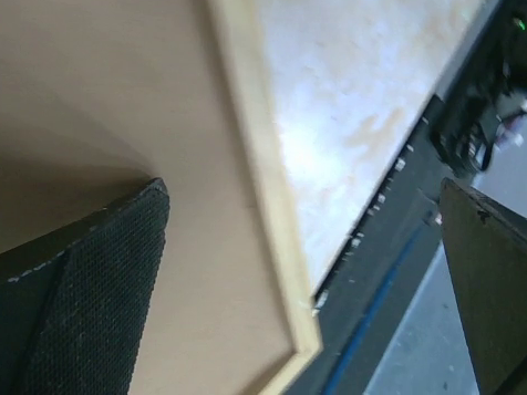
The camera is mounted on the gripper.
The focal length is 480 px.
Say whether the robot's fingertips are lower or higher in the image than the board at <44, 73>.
Lower.
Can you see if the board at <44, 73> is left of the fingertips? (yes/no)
Yes.
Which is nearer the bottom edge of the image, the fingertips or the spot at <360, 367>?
The spot at <360, 367>.
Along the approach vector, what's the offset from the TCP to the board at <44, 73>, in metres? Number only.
0.008
